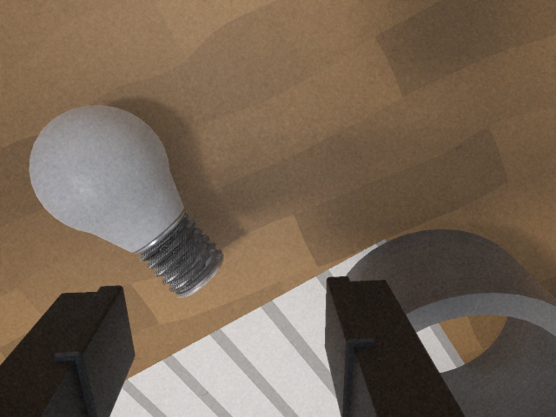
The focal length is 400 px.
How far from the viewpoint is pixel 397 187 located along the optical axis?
0.551 feet

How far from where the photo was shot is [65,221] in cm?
13.3

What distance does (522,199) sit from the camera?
0.552 feet

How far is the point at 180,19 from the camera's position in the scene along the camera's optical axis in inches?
5.72

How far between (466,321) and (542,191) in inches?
2.77

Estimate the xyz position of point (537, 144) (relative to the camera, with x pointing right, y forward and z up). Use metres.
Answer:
(0.104, 0.159, 0.026)

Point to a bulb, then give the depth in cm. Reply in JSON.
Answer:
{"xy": [121, 192], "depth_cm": 12.8}

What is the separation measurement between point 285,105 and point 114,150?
67 millimetres

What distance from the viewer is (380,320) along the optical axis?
84 mm

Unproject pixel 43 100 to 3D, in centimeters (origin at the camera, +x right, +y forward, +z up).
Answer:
(-9.4, 15.8, 4.3)

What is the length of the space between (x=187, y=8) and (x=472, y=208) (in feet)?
0.459

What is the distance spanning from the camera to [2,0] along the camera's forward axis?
0.475ft

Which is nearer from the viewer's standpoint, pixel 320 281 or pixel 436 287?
pixel 436 287

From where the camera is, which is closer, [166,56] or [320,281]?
[166,56]

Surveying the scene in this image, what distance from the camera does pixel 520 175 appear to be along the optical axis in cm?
16.4

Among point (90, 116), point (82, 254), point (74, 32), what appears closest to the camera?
point (90, 116)

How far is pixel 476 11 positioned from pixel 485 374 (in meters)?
0.162

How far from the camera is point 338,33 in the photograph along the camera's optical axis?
14.5 cm
